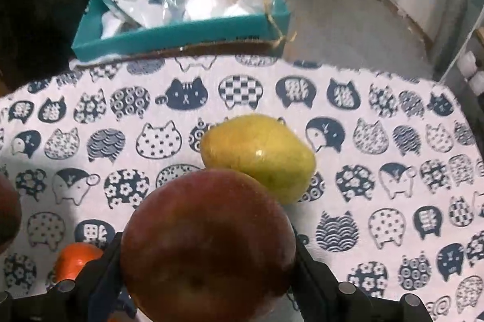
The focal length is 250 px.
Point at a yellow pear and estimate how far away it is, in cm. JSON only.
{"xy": [255, 145], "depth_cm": 15.2}
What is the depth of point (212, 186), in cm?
9.3
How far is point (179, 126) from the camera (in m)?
0.219
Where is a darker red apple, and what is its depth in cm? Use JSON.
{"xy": [208, 245], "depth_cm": 8.2}
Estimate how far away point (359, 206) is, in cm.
18.2
